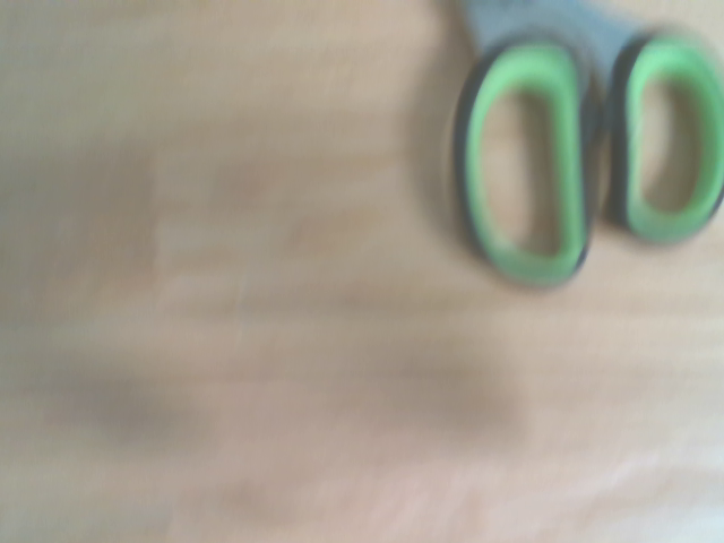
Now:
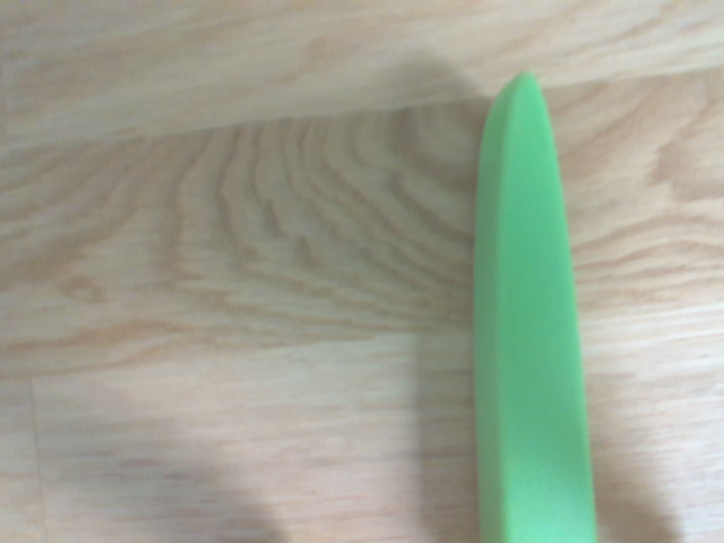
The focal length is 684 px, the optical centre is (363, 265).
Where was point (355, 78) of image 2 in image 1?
out of view
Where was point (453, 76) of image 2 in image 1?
out of view
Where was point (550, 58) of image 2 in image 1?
out of view
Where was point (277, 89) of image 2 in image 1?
out of view
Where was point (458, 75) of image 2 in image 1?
out of view
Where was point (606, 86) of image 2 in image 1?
out of view
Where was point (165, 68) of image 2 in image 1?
out of view
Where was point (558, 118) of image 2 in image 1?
out of view
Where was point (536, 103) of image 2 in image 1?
out of view
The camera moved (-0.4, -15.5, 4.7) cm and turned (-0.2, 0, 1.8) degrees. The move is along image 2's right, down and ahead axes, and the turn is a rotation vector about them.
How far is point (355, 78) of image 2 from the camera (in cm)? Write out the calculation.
In image 1: out of view, so can't triangulate
Depth by eye ~ 15.2 cm
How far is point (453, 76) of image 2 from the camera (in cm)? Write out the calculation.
In image 1: out of view, so can't triangulate
Depth by eye ~ 15.2 cm
